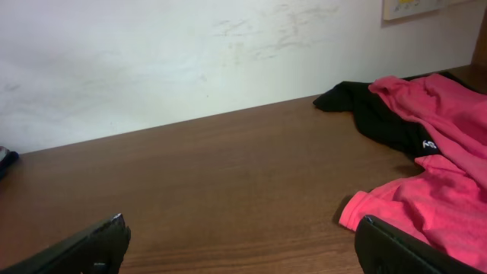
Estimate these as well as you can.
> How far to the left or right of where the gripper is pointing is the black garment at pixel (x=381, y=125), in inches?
right by 9.3
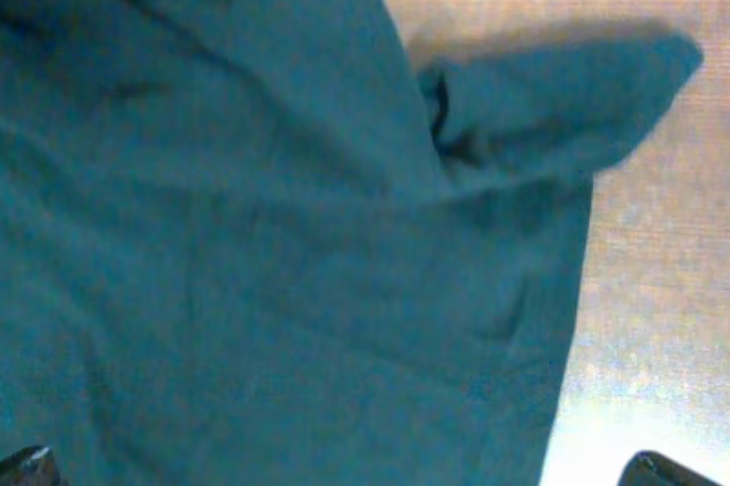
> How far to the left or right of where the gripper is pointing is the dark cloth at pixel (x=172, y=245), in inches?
left by 3.5
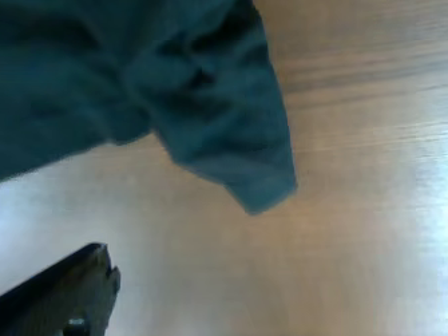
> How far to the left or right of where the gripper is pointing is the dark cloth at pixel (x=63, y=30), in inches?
left by 4.6
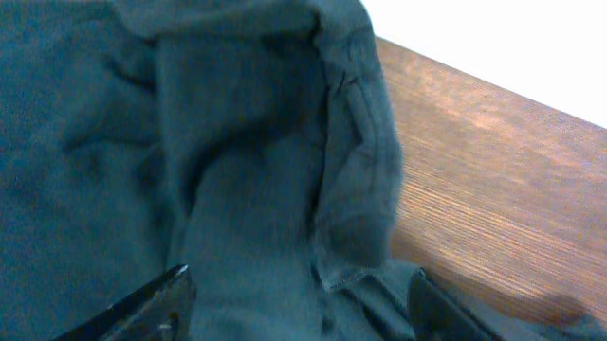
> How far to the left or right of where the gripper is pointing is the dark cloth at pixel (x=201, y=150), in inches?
left by 2.2
